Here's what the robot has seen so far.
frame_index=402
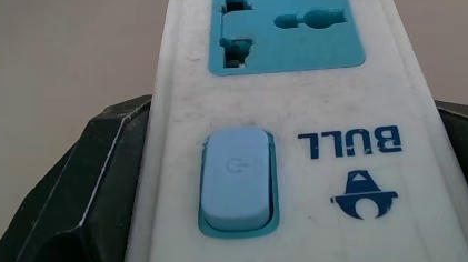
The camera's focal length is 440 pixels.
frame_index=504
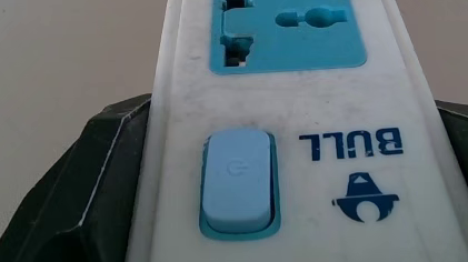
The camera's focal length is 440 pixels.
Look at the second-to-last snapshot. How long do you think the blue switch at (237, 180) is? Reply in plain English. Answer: Judging from the image, the blue switch at (237, 180) is about 17 mm long.
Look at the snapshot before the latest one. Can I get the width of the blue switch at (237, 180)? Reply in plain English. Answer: The breadth of the blue switch at (237, 180) is about 12 mm.
